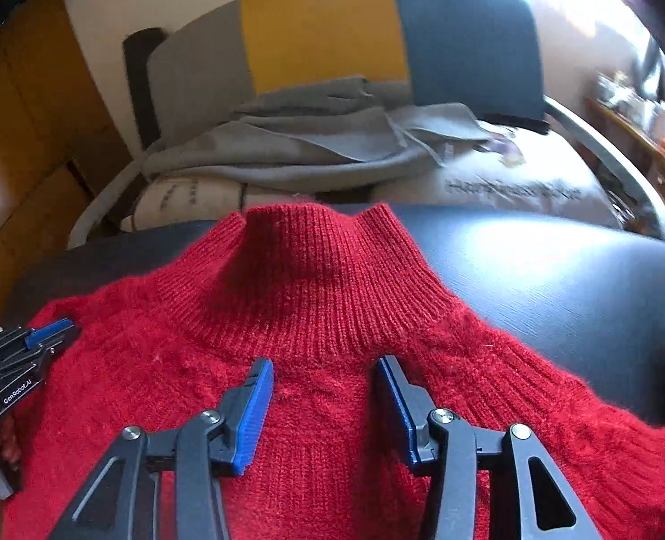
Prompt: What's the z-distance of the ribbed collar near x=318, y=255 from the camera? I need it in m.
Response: 0.131 m

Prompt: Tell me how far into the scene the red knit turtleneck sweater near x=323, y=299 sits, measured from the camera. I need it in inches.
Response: 5.3 in

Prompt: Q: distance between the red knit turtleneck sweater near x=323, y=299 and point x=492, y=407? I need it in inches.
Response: 3.7 in

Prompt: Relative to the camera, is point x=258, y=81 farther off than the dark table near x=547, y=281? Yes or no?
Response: yes

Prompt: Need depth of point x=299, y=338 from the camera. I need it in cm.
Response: 12.8 cm

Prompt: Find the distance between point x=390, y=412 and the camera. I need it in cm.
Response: 8.7 cm

